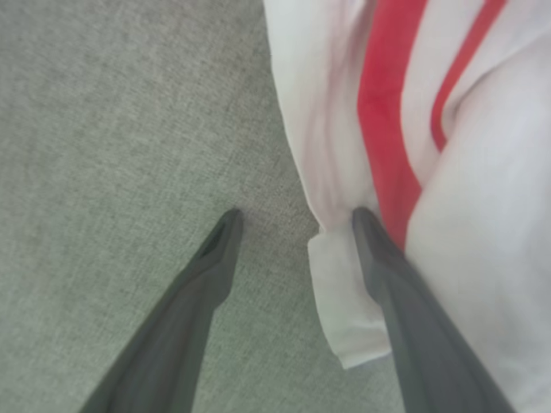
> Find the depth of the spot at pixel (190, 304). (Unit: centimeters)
Its depth is about 7.3 cm.
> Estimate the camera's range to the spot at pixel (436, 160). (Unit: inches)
The spot at pixel (436, 160) sits about 3.5 in away.
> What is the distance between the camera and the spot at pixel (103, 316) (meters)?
Close to 0.118 m.
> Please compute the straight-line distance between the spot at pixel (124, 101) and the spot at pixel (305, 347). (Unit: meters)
I'd say 0.106 m.
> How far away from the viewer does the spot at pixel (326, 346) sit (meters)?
Looks like 0.105 m.
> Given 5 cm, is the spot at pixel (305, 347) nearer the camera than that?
no
